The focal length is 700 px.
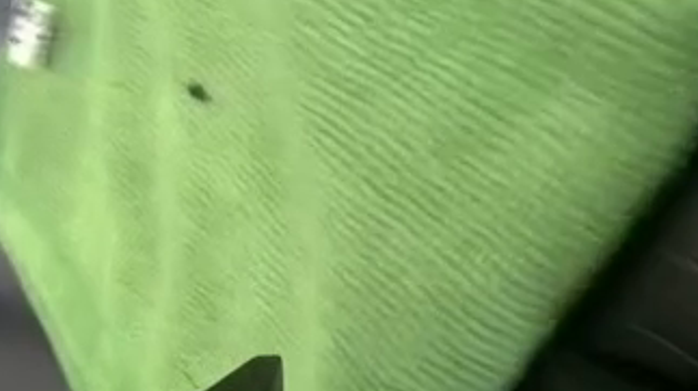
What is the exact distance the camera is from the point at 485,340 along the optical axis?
0.369 feet

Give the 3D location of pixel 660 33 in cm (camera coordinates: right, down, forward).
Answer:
(4.3, -2.2, 10.0)

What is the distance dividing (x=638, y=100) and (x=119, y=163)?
147 millimetres

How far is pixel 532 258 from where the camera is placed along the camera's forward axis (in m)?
0.109

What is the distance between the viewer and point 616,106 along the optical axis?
103 millimetres

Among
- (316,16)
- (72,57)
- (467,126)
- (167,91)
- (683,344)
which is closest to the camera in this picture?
(683,344)

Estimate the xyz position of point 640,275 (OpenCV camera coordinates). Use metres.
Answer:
(0.043, 0.012, 0.103)

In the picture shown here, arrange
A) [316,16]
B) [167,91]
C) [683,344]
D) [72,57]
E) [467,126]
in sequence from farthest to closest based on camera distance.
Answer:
1. [72,57]
2. [167,91]
3. [316,16]
4. [467,126]
5. [683,344]

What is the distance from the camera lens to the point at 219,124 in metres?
0.169

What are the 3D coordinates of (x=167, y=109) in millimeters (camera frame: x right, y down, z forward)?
(-47, -22, 186)

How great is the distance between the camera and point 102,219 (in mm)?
206

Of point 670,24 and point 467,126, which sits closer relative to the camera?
point 670,24

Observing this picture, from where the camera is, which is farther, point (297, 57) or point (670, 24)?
point (297, 57)

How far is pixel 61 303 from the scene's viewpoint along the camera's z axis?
22.0cm

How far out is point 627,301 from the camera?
0.341ft

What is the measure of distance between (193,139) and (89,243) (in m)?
0.060

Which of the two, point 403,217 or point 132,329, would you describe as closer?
point 403,217

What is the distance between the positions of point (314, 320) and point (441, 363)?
0.031m

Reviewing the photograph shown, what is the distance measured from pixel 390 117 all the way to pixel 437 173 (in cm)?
1.6

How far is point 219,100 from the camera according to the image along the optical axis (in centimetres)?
17.0

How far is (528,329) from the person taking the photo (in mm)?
109

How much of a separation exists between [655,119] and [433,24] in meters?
0.043

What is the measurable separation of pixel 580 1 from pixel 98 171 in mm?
152
